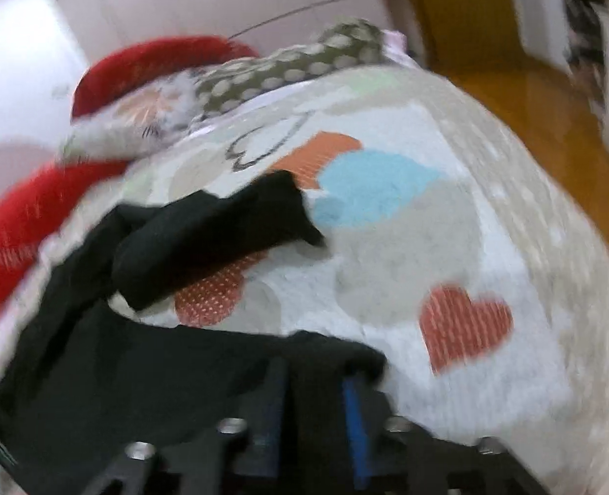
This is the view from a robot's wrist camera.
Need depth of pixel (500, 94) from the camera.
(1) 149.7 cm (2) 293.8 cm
1
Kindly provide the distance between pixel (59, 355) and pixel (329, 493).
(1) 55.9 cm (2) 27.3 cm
2
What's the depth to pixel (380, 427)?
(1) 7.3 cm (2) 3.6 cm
1
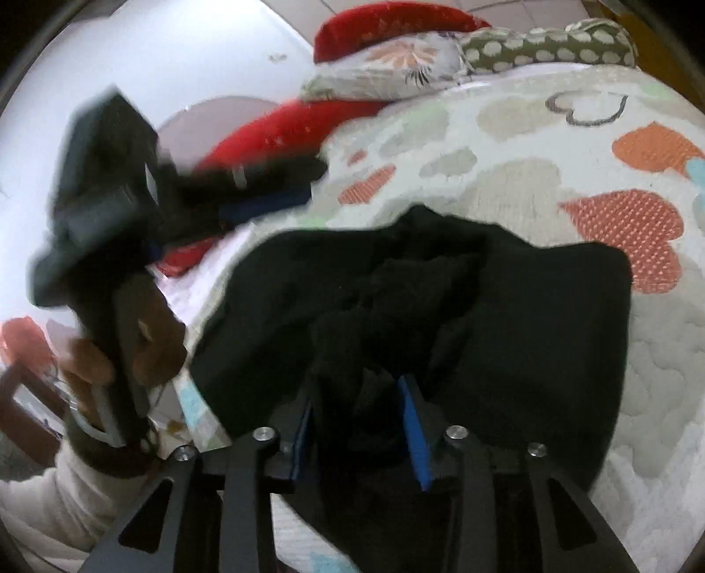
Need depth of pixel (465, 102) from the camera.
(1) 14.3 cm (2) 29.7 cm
2
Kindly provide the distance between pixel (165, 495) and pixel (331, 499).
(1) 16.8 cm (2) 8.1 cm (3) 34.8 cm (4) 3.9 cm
2
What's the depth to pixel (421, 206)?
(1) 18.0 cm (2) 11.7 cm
1
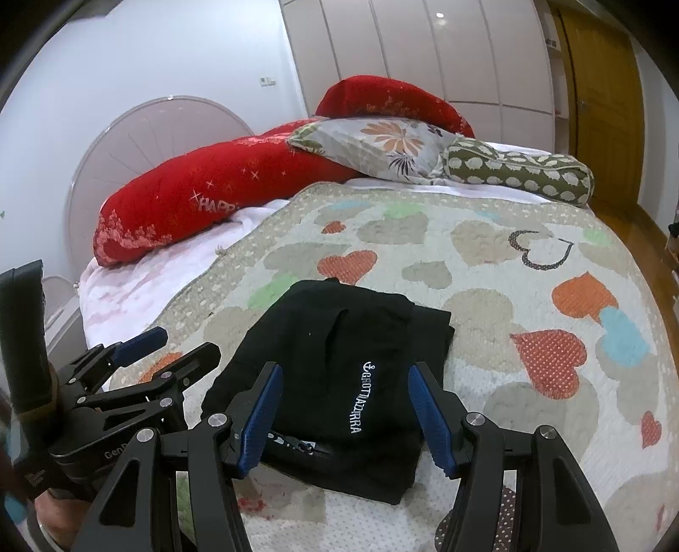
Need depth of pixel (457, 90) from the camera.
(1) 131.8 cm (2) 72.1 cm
1
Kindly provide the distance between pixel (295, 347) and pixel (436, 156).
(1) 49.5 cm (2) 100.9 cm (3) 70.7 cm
3
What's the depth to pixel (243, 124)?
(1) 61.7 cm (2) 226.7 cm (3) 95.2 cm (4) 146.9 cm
4
